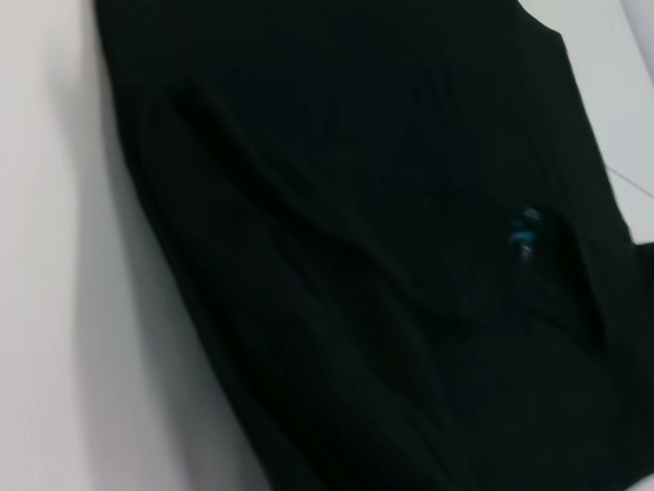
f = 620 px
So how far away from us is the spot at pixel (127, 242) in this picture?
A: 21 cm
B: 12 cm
A
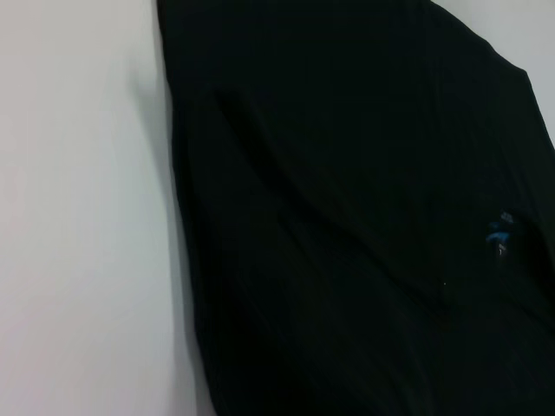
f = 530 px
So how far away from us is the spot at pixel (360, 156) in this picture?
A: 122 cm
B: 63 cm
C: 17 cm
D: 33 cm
D
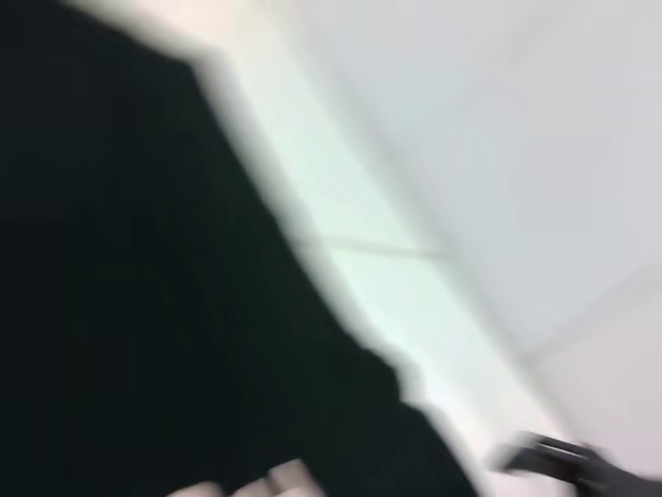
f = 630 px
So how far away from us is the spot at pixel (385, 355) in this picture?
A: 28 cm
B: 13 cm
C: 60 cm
C
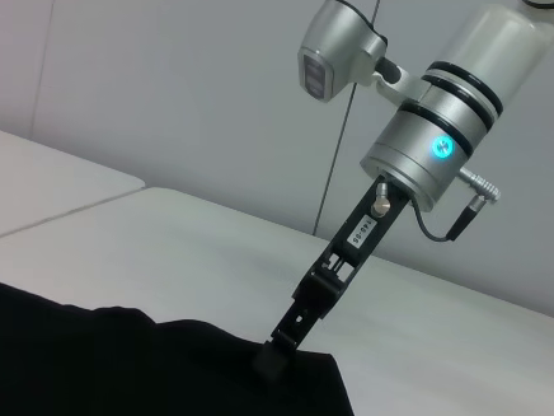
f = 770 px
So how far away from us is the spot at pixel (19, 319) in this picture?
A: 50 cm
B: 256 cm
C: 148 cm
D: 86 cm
A
